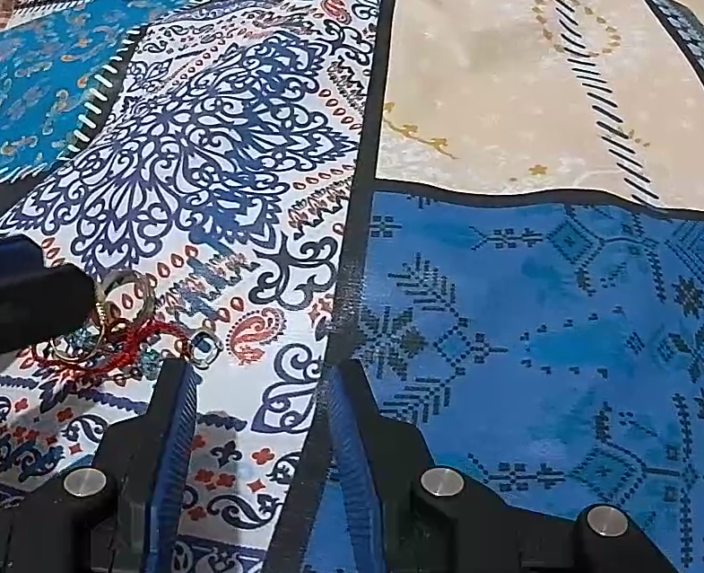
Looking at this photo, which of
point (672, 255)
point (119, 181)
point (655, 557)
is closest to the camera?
point (655, 557)

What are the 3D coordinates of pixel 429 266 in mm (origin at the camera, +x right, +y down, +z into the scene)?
(22, -6, 158)

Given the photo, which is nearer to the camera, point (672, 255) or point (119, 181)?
point (672, 255)

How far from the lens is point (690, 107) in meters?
0.22

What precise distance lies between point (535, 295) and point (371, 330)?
0.05 m

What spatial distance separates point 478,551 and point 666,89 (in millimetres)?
244

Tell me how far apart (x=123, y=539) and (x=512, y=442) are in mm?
89

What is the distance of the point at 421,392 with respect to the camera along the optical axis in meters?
0.14

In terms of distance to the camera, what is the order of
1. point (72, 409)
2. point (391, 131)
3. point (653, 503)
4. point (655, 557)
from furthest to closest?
point (391, 131) > point (72, 409) > point (653, 503) > point (655, 557)

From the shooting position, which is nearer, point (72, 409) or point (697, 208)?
point (72, 409)

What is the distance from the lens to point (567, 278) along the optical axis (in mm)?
154

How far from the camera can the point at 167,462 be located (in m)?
0.08

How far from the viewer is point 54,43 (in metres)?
0.34

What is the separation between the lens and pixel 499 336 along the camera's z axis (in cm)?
14.6

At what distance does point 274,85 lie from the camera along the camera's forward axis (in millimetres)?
207

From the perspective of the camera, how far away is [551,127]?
0.21 metres

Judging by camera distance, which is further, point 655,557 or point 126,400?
point 126,400

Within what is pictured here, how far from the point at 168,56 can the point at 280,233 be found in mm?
193

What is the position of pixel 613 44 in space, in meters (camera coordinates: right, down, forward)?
(0.147, -0.124, 0.255)

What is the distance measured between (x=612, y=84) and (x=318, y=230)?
0.552ft

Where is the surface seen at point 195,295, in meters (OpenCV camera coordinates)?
(-0.046, 0.003, 0.158)

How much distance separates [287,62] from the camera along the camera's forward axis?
8.32 inches

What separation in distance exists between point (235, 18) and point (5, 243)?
8.46 inches
